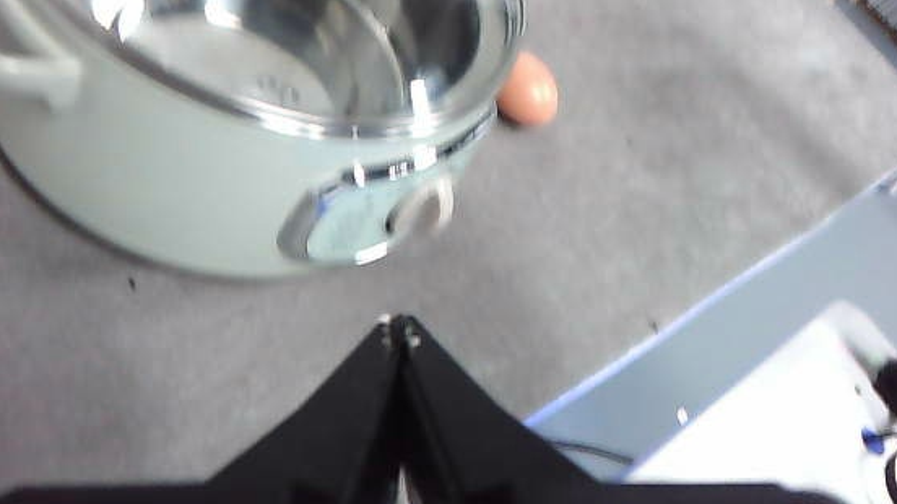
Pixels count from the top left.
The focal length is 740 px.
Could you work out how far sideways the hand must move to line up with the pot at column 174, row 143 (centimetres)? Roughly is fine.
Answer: 8 centimetres left
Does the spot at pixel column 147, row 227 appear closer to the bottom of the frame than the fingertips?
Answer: no
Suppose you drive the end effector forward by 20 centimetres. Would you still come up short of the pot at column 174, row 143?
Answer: no
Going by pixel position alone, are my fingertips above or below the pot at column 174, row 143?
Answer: below
